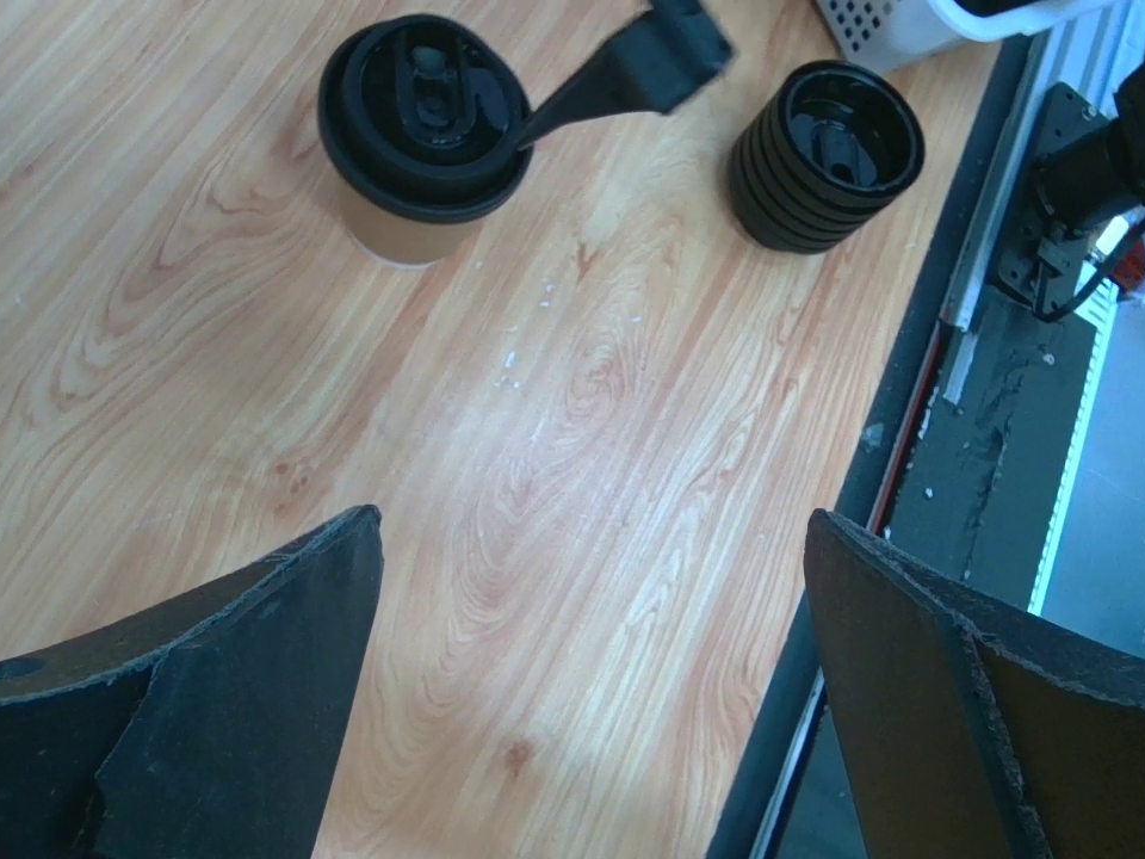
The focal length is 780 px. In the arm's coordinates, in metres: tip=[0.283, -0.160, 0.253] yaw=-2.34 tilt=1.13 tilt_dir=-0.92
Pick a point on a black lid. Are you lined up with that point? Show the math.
Black lid: at (424, 99)
Where the gripper would land, going straight down: (436, 584)
Error right in the picture ≈ -0.030 m
Error up in the picture ≈ 0.183 m
Picture right, in the arm's axes = (cos(yaw), sin(yaw)) = (cos(-2.34), sin(-2.34)) = (-0.696, -0.718)
Picture up, in the arm's axes = (-sin(yaw), cos(yaw)) = (0.718, -0.696)
Move = error right × picture right + error up × picture up = -0.030 × (-0.696, -0.718) + 0.183 × (0.718, -0.696) = (0.152, -0.106) m
Goal = tip + move = (0.283, -0.160) + (0.152, -0.106) = (0.435, -0.266) m
Length of the move = √(0.152² + (-0.106)²) = 0.185 m
Lined up (within 0.02 m)? 0.185 ≥ 0.02, so no
